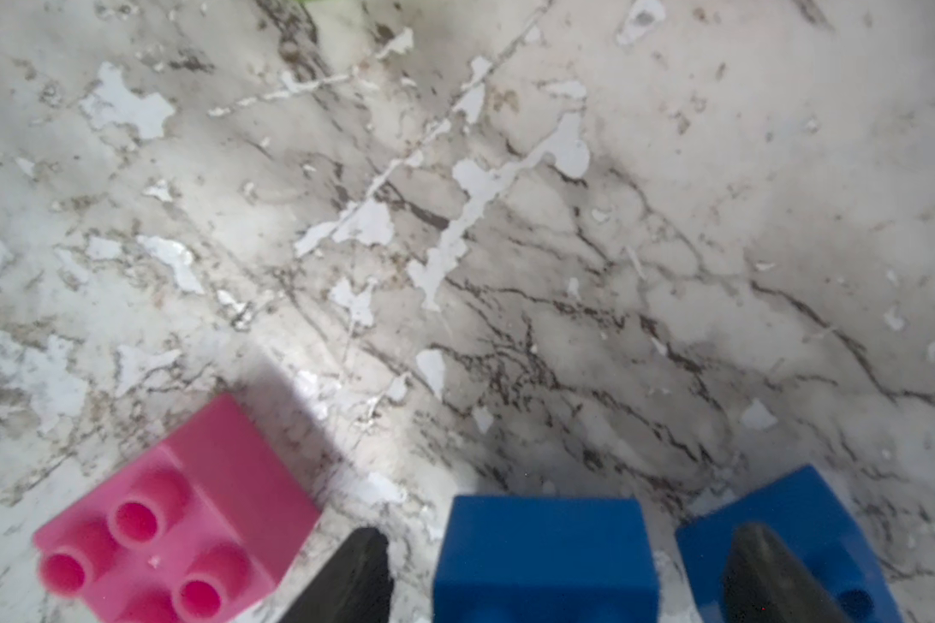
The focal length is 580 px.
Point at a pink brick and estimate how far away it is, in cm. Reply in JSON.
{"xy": [182, 537], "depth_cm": 10.1}
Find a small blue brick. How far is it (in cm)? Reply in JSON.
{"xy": [793, 506], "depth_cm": 10.9}
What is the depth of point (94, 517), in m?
0.10
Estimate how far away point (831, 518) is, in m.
0.10
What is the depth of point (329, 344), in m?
0.11
